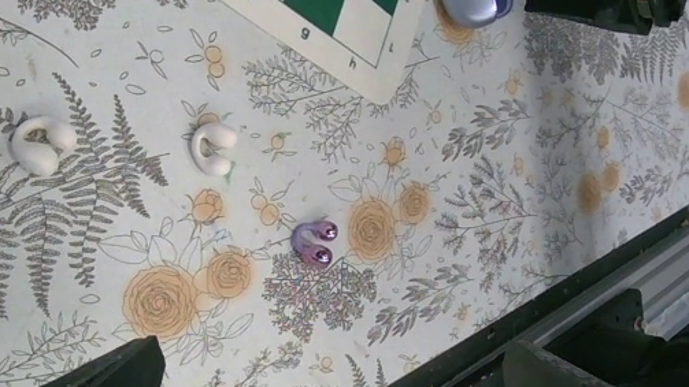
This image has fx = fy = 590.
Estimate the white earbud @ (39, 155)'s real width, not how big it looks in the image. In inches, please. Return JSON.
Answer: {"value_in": 0.9}
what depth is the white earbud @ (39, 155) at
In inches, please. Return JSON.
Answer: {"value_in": 10.1}
